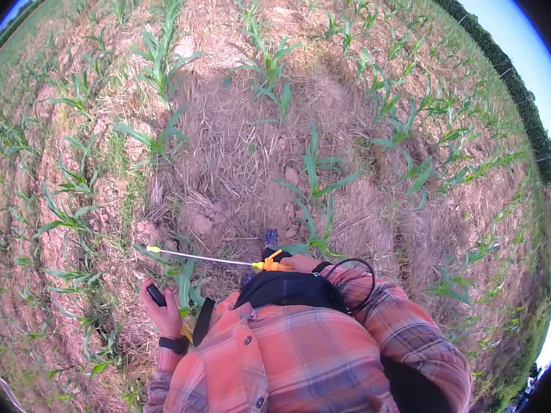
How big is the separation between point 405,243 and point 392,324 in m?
1.219

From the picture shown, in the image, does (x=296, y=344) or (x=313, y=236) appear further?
(x=313, y=236)

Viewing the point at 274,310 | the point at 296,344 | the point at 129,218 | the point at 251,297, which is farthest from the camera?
the point at 129,218

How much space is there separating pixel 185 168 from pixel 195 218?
31.8 cm

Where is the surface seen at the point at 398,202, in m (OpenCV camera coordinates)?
(0.875, -0.032, 1.322)

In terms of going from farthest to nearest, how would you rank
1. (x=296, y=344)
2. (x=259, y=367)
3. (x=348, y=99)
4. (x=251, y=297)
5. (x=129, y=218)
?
(x=348, y=99) → (x=129, y=218) → (x=251, y=297) → (x=296, y=344) → (x=259, y=367)

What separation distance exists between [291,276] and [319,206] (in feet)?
3.153

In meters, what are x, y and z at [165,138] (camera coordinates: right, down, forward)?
(-0.582, -0.366, 0.974)

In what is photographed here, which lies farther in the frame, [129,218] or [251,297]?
[129,218]

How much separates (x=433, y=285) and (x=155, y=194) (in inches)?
80.39

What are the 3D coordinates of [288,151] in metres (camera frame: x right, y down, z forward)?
(0.086, -0.364, 1.366)

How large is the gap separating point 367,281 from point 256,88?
4.516ft

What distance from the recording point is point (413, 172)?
3.873ft

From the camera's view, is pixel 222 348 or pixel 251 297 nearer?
pixel 222 348

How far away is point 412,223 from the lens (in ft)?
4.486

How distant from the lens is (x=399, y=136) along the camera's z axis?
1.208 meters

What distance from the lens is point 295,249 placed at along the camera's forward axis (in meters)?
1.017

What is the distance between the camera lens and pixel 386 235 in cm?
125.1

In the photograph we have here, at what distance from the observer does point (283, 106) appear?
3.963ft

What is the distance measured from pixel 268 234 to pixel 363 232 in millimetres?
600

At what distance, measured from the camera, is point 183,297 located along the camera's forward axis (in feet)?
2.457

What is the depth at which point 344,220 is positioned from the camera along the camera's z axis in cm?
129.7

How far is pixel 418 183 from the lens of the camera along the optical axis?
1.187 metres
